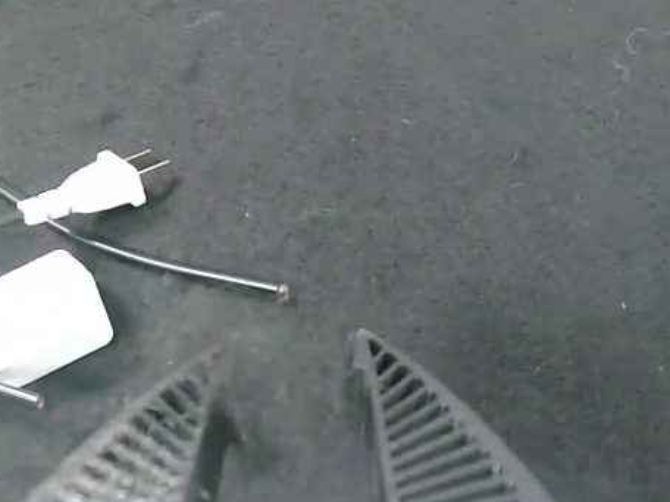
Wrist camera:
the point at (x=300, y=225) depth (from camera): 226 mm
the point at (x=168, y=476) z distance from camera: 99 mm
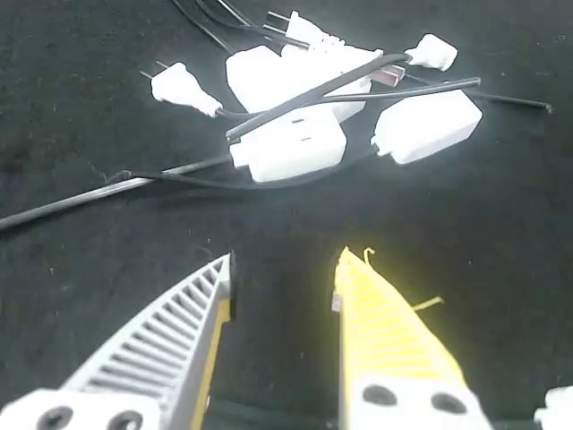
the point at (x=271, y=113) depth (from camera): 191 mm
the point at (x=420, y=167) z distance from camera: 220 mm
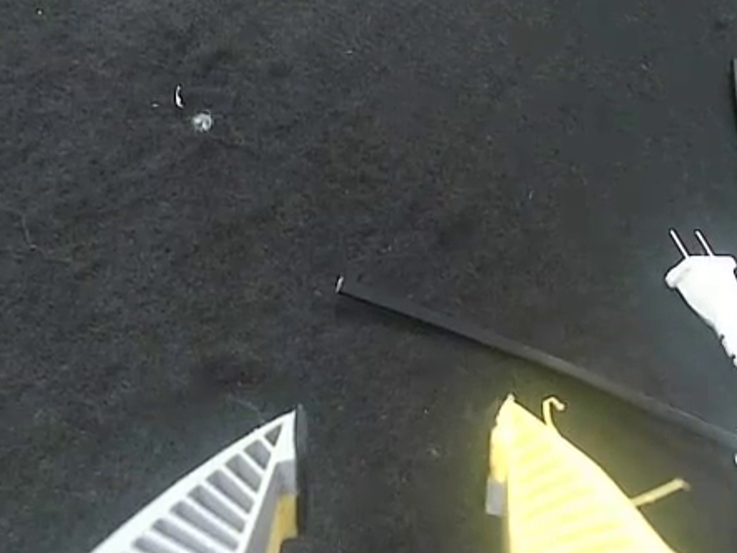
the point at (x=732, y=543) depth (from camera): 212 mm
the point at (x=460, y=112) z distance from camera: 269 mm
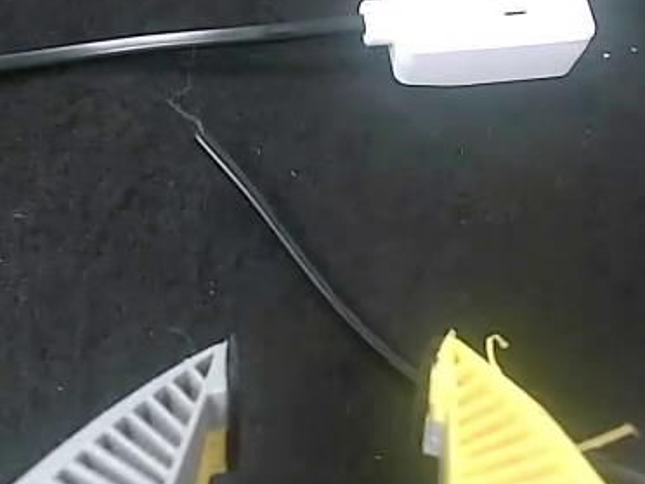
the point at (x=160, y=432) depth (from camera): 106 mm
the point at (x=564, y=418) z distance from camera: 178 mm
